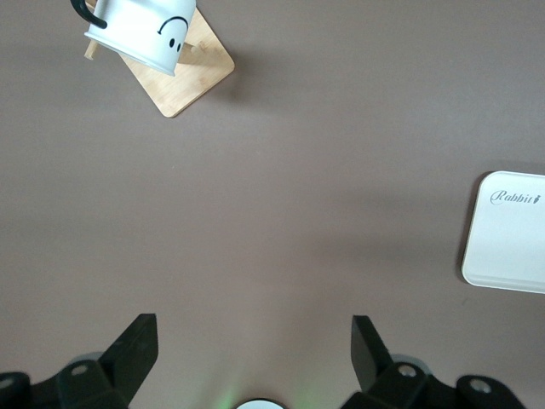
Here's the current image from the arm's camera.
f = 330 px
Input: Is the cup beyond where the jaws end up after a 100 mm advance along their pointing direction? Yes or no?
Output: Yes.
Input: does the gripper need to shift left to line up with the cup
Yes or no?
Output: Yes.
Input: In the gripper's camera frame: up or down to point at the cup?
Output: Up.
